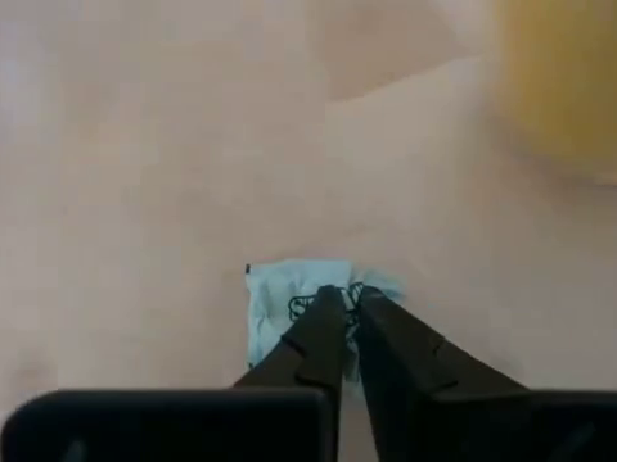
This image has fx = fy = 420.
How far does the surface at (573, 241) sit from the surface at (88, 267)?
5.6 in.
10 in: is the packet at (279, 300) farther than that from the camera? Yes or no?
No.
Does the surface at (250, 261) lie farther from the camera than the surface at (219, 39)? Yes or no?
No.
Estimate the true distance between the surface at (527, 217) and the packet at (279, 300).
2.8 in.
